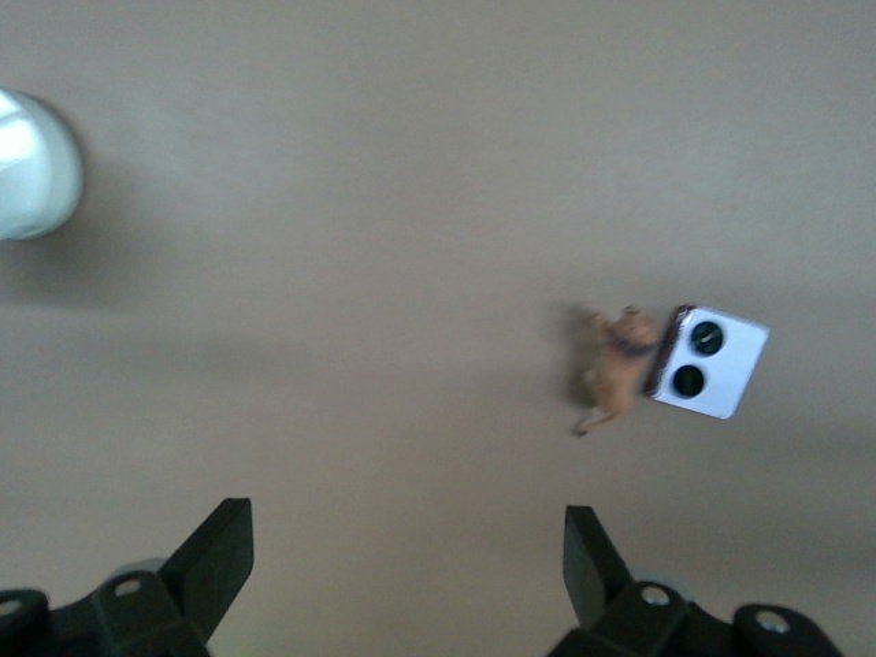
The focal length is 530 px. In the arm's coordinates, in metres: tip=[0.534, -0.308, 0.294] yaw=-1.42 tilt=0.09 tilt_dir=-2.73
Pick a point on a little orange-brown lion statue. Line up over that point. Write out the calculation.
Little orange-brown lion statue: at (624, 342)
Going straight down, the gripper lands at: (422, 346)
Gap right in the picture ≈ 0.153 m
Gap up in the picture ≈ 0.012 m
Picture right, in the arm's axes = (cos(yaw), sin(yaw)) = (cos(-1.42), sin(-1.42)) = (0.150, -0.989)
Picture up, in the arm's axes = (-sin(yaw), cos(yaw)) = (0.989, 0.150)
Move = gap right × picture right + gap up × picture up = 0.153 × (0.150, -0.989) + 0.012 × (0.989, 0.150) = (0.035, -0.150) m
Target = tip + move = (0.534, -0.308) + (0.035, -0.150) = (0.569, -0.458) m
Length of the move = √(0.035² + (-0.150)²) = 0.154 m
Already lined up (within 0.02 m)? 0.154 ≥ 0.02, so no
